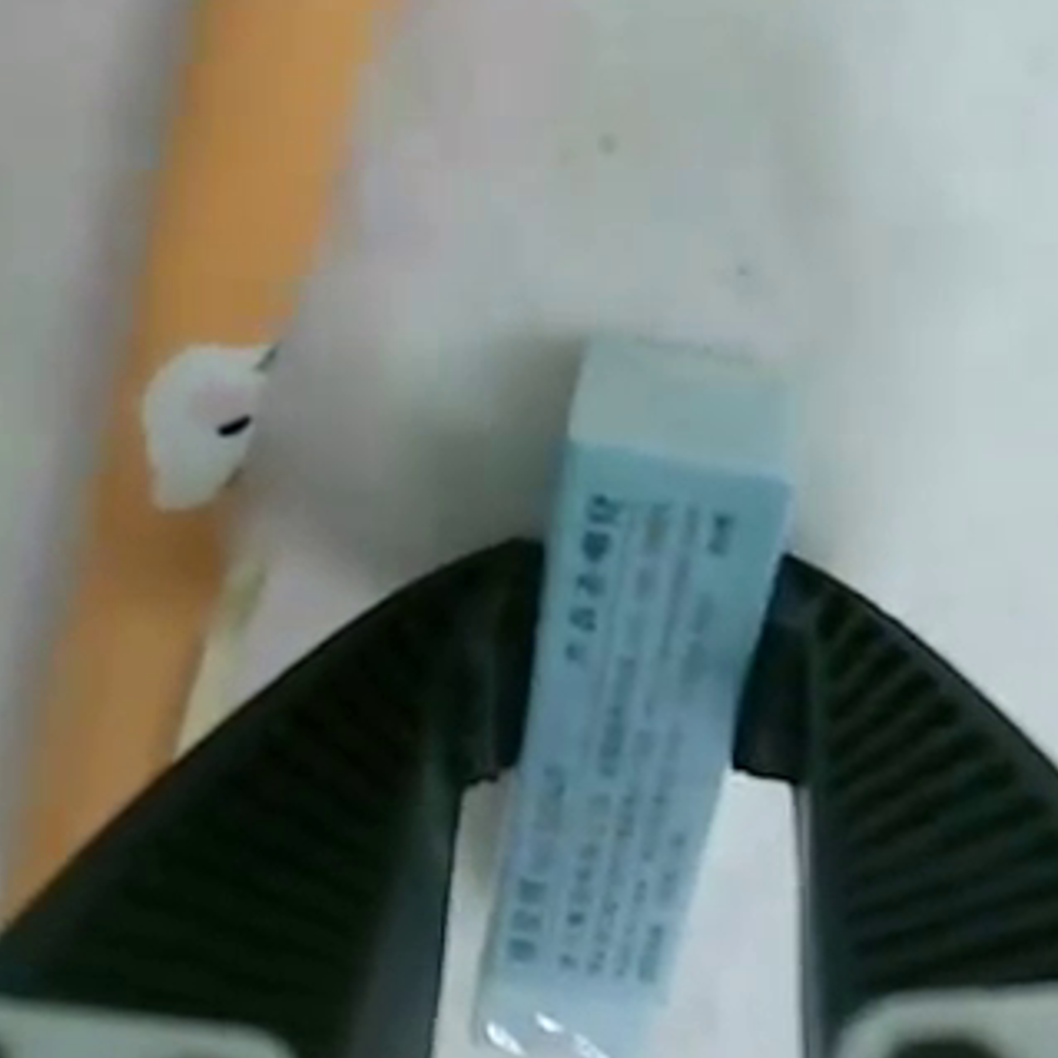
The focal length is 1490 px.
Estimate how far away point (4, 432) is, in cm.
13.9
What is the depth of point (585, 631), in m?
0.125
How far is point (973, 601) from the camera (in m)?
0.147
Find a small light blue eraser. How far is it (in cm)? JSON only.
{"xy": [668, 532], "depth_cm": 11.9}
